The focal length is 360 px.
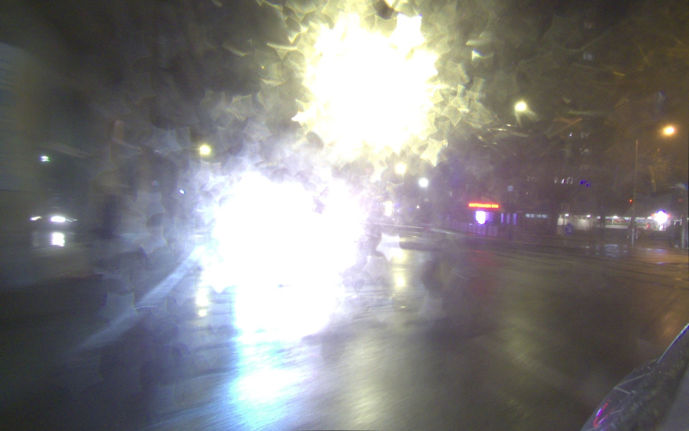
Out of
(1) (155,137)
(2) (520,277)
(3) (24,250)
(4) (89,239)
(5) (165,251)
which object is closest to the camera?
(3) (24,250)

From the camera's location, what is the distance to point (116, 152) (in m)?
10.0

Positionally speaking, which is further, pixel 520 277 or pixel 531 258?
pixel 531 258

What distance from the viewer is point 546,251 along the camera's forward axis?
51.1 ft

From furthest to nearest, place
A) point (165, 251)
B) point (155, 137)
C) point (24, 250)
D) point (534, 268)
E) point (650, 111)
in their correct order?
point (650, 111) > point (155, 137) > point (165, 251) > point (534, 268) > point (24, 250)

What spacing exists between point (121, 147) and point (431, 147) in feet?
217

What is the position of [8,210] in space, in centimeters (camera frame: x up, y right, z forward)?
(1, -524, 563)

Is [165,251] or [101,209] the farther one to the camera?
[165,251]

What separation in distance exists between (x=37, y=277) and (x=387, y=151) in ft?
225

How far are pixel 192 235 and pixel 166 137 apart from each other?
5.70m

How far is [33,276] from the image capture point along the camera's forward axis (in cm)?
627

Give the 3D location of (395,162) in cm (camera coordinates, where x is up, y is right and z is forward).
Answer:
(797, 957, 6067)

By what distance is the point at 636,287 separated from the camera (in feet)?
24.5

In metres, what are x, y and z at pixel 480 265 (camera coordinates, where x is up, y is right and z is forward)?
(-1.54, 4.13, 10.48)

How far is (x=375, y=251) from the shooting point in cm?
1412

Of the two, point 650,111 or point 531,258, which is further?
point 650,111

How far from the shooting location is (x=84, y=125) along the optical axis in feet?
28.0

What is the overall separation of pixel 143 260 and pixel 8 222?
13.2 ft

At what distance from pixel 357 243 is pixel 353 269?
748 cm

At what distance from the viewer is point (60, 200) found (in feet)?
28.4

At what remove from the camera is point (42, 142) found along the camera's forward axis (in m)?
6.36

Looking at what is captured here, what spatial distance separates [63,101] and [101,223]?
2672mm

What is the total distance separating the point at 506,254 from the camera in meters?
13.5
